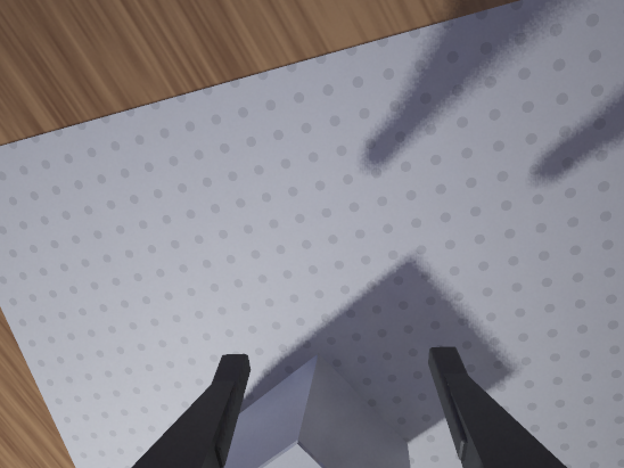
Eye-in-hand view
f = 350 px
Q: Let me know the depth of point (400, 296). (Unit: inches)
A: roughly 7 in
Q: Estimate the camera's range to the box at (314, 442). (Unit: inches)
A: roughly 6 in
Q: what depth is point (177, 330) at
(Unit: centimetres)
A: roughly 20 cm
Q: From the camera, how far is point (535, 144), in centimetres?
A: roughly 14 cm
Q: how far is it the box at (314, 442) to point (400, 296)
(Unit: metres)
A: roughly 0.07 m
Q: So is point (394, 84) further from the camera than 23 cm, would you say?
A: nope
